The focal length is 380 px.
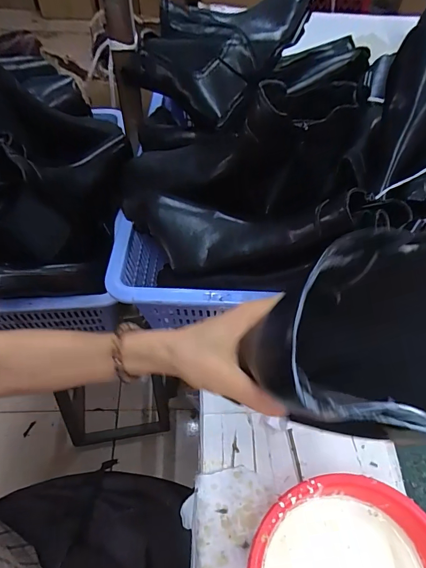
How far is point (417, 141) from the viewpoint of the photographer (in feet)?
1.633

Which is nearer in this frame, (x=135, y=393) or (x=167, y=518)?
(x=167, y=518)

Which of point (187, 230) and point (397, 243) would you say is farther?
point (187, 230)

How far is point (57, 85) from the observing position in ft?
2.062

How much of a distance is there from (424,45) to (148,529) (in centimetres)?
66.1

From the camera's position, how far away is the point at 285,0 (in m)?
0.523

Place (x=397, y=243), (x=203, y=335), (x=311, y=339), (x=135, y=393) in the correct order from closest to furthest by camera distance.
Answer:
(x=397, y=243)
(x=311, y=339)
(x=203, y=335)
(x=135, y=393)

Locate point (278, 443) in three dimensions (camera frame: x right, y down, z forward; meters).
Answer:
(0.083, 0.203, 0.441)

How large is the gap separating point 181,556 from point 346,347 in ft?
1.319

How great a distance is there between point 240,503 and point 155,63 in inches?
21.61

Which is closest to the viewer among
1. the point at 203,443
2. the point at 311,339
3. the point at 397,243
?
the point at 397,243

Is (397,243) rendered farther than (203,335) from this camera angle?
No

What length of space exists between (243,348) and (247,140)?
0.741 ft

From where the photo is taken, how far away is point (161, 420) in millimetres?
1187

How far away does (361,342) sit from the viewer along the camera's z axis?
0.250 meters

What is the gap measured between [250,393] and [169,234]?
224mm

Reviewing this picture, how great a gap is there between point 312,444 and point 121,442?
89.3cm

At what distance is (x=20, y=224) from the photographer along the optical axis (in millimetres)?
475

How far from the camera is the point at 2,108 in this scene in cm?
51.7

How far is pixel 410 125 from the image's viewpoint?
0.475 m

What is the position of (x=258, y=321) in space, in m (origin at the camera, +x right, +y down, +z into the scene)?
(0.034, 0.031, 0.272)

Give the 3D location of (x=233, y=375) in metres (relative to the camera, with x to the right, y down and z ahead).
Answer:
(0.017, 0.072, 0.275)

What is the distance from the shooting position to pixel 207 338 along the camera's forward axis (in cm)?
29.6
